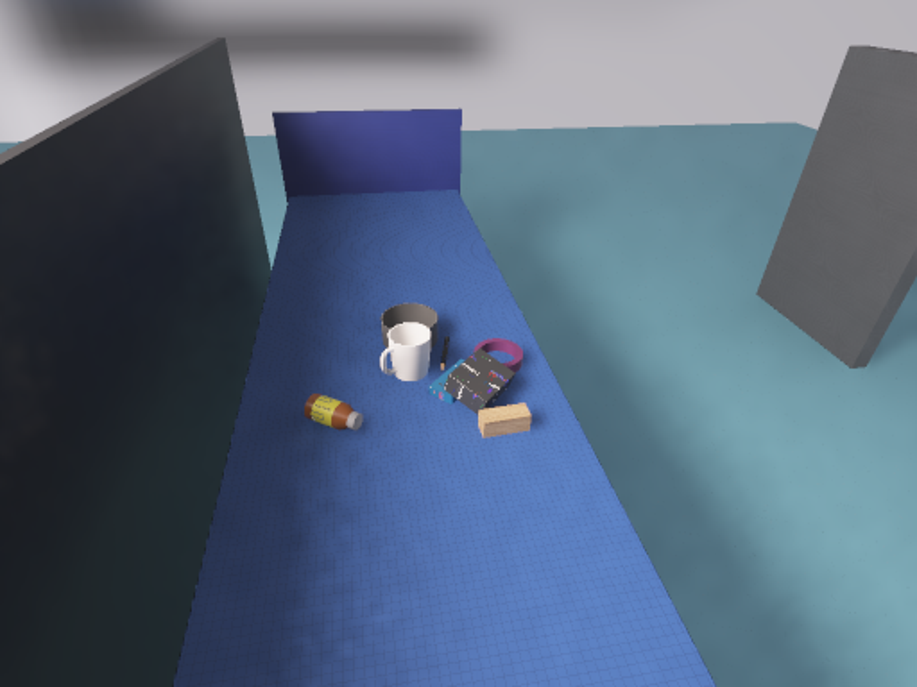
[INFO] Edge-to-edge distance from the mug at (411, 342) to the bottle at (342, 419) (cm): 11 centimeters
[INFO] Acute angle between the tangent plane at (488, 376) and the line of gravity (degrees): 73 deg
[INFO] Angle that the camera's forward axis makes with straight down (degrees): 55 deg
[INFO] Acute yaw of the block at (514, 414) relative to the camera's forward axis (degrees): 75 deg
